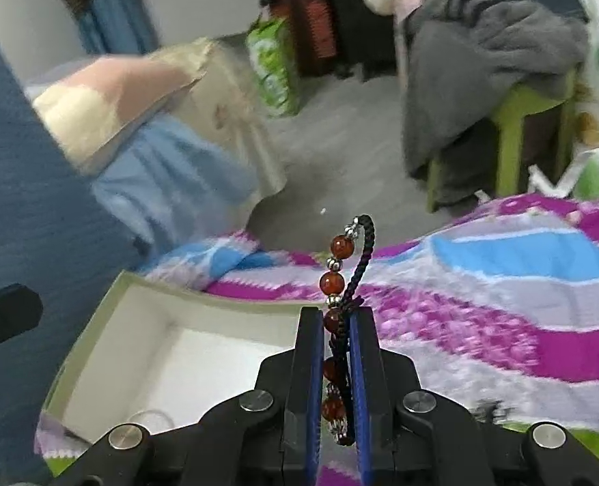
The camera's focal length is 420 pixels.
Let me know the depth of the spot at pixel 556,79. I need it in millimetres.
About 588 millimetres.

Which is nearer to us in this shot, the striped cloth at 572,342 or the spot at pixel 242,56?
That would be the striped cloth at 572,342.

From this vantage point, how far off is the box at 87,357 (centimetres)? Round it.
I'd estimate 39 centimetres.

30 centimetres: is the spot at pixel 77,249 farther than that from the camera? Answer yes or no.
Yes

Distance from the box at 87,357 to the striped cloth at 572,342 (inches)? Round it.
Best guess: 20 inches.

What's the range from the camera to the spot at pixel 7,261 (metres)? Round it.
Looks like 0.37 metres.

